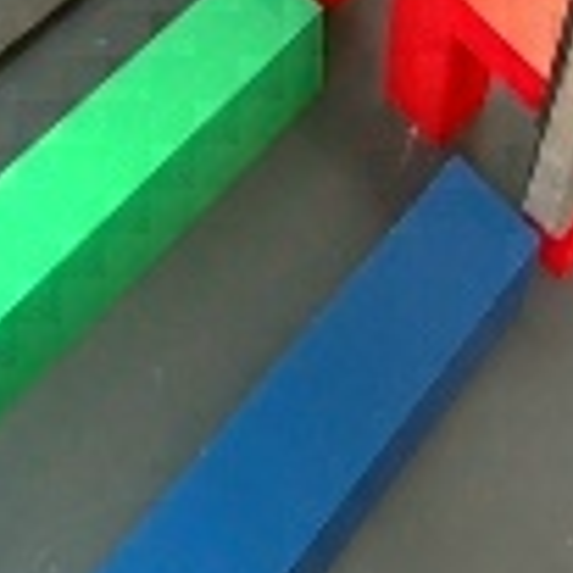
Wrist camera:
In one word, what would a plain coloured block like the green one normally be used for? Building
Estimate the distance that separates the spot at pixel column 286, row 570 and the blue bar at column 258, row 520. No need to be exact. 13 mm
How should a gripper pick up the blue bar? Close the fingers across its two long sides and lift it straight up.
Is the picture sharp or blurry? Somewhat blurry and low resolution.
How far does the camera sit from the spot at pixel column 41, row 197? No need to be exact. 298 mm
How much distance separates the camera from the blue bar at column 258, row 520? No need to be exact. 254 mm
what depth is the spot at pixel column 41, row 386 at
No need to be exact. 312 mm
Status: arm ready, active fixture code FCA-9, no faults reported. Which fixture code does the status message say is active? The active fixture code is FCA-9.
